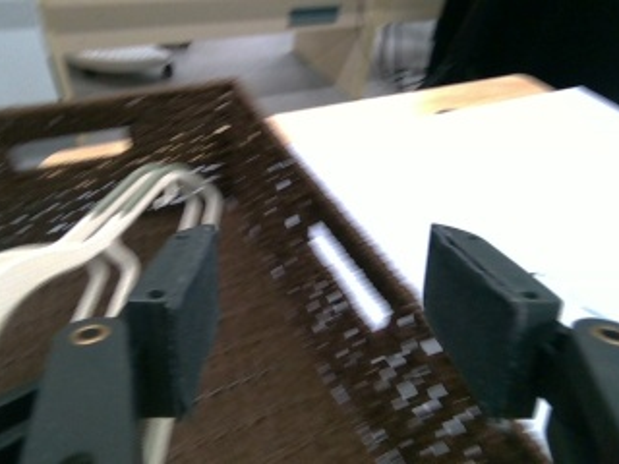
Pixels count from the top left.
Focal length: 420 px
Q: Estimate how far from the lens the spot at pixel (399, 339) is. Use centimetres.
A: ~20.8 cm
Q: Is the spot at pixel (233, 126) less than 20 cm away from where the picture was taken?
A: no
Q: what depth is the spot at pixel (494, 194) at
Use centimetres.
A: ~47.2 cm
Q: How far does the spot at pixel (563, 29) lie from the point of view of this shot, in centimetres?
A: ~123.4 cm
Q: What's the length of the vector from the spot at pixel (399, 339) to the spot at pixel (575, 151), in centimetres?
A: ~48.9 cm
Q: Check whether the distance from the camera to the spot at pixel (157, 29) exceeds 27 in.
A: yes
